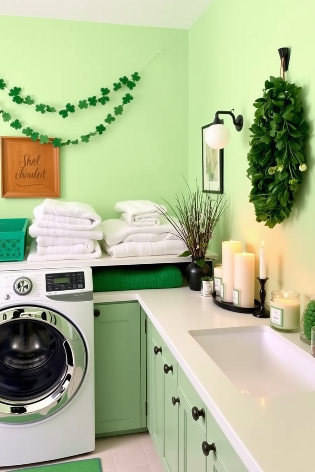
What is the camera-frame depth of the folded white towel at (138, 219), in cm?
262.5
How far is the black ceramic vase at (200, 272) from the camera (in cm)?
248.4
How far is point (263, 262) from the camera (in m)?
2.023
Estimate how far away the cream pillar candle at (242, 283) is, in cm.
209.6
